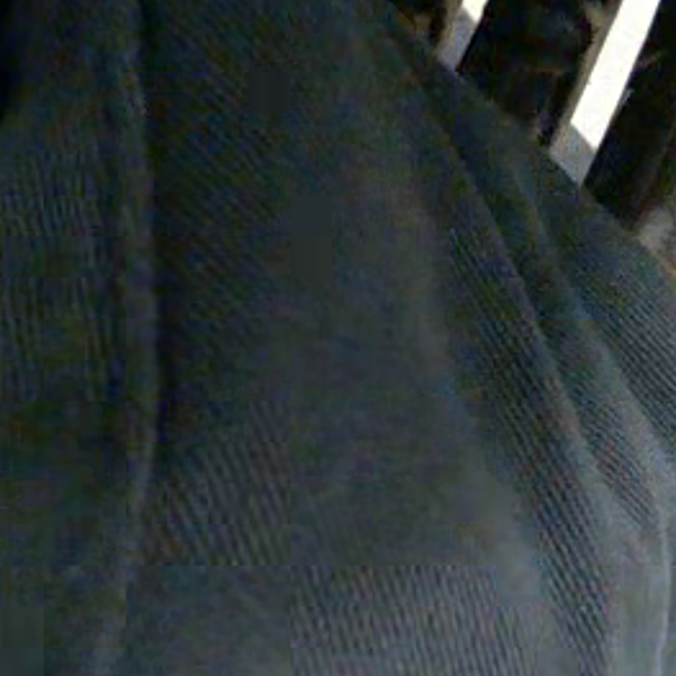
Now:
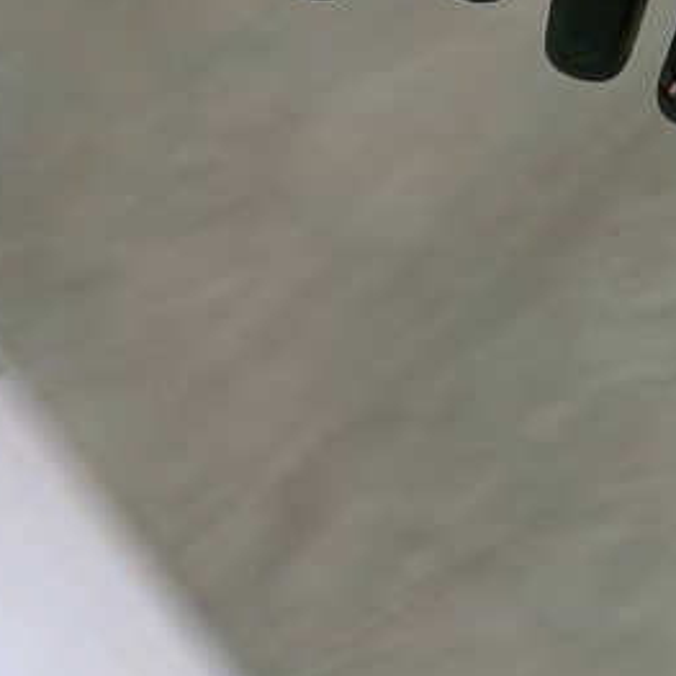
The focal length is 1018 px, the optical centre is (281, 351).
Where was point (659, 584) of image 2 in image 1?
out of view
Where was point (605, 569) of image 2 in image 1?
out of view
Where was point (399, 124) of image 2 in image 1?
out of view
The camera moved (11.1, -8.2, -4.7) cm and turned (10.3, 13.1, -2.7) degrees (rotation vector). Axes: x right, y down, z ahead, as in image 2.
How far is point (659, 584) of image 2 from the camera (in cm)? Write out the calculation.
Match in image 1: out of view, so can't triangulate
Depth ≈ 56.6 cm
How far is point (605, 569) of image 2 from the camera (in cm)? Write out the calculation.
Match in image 1: out of view, so can't triangulate
Depth ≈ 57.9 cm
